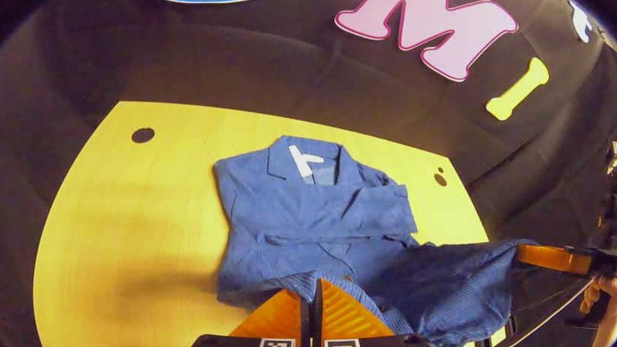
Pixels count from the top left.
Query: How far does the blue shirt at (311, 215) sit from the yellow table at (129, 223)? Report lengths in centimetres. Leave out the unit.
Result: 32.1
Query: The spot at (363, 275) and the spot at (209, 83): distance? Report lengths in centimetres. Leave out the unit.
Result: 52.4
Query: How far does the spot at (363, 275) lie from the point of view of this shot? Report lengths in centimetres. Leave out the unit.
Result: 37.3
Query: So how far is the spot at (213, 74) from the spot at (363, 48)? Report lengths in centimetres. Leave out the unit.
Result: 29.9
